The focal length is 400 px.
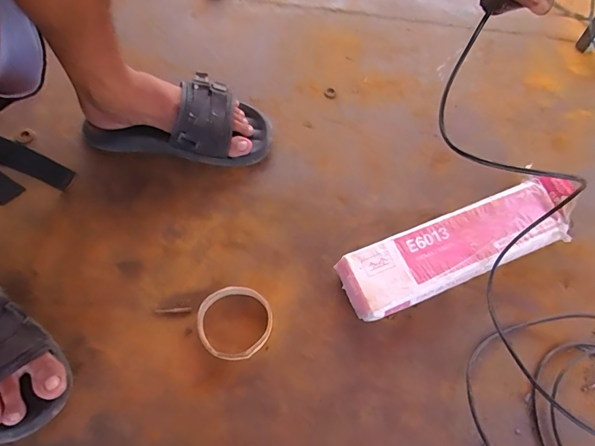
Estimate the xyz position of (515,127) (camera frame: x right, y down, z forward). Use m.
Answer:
(0.362, -0.158, 0.661)

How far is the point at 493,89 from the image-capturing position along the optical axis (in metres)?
0.670

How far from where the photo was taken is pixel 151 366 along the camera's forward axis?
1.564 ft

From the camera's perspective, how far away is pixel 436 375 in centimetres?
47.7

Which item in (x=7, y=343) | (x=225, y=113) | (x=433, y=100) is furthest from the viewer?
(x=433, y=100)

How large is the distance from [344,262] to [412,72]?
39.2cm

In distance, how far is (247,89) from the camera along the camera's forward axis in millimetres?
653

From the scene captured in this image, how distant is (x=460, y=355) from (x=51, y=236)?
546 mm

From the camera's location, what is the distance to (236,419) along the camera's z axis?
18.04 inches

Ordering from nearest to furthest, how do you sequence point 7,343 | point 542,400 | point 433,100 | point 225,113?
point 7,343
point 542,400
point 225,113
point 433,100

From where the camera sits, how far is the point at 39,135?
59.8 cm

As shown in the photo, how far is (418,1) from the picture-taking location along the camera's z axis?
2.465 ft

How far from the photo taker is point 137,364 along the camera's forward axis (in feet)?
1.564

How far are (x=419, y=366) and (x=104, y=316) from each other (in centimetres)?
39.2

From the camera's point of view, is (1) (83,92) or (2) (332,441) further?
(1) (83,92)

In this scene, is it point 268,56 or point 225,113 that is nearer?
point 225,113

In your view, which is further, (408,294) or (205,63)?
(205,63)

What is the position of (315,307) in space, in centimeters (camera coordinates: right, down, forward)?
(2.4, 10.9, 51.7)

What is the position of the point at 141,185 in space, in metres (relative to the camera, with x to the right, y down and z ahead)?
(-0.221, -0.053, 0.572)

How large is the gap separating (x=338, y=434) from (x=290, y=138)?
408mm

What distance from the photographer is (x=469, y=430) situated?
17.80 inches

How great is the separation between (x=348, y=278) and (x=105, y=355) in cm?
30.5

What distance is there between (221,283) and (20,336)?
22.3cm
